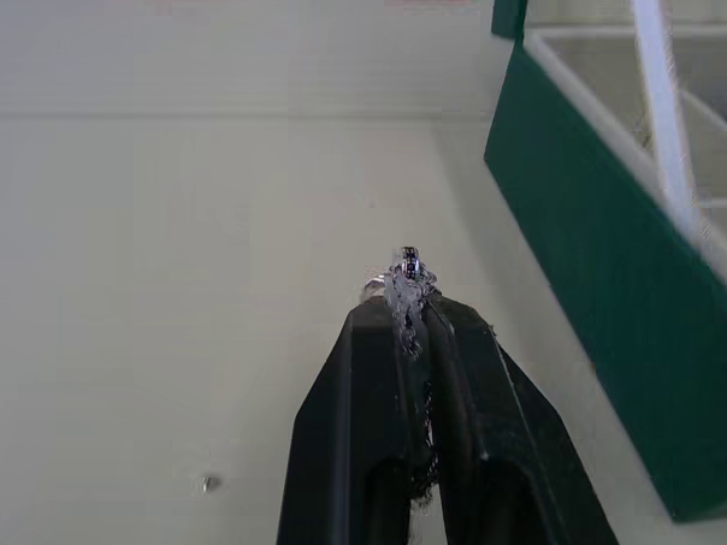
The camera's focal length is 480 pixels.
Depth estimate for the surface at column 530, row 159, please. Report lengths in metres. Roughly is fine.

It's roughly 0.19 m from the lens.

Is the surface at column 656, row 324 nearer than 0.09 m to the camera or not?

No.

